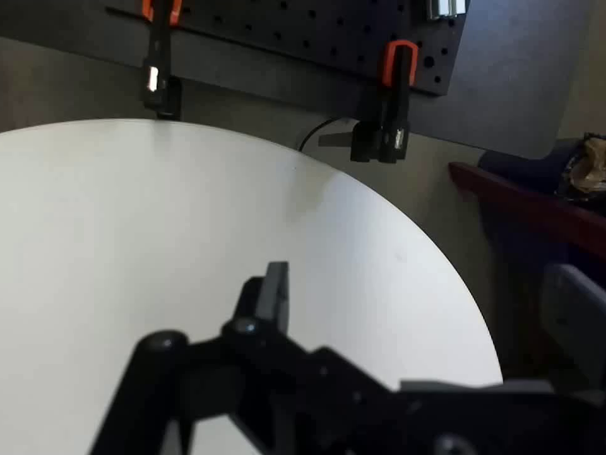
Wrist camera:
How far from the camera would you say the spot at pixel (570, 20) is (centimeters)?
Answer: 48.7
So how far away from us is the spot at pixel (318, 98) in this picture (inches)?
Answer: 17.9
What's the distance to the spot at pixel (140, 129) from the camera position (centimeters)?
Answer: 43.1
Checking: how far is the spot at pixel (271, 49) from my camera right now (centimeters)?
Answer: 42.9
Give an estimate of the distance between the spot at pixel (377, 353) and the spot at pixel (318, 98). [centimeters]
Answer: 28.6
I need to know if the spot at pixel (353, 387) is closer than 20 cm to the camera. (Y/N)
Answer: Y
